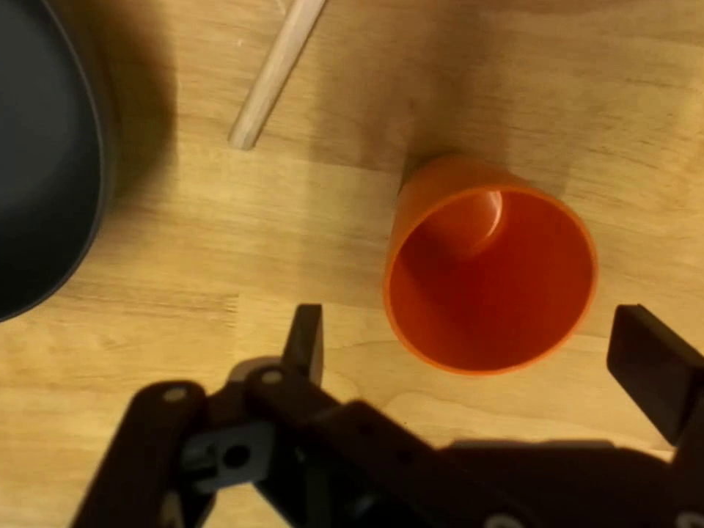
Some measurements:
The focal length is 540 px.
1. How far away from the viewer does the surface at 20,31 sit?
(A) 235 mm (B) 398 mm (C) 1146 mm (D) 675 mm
(A) 235 mm
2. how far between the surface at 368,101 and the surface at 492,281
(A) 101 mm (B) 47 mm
(A) 101 mm
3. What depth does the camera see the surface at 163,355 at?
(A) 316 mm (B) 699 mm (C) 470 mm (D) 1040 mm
(A) 316 mm
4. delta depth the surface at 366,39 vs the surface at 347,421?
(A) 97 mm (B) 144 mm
(B) 144 mm
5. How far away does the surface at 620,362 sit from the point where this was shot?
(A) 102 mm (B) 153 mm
(B) 153 mm
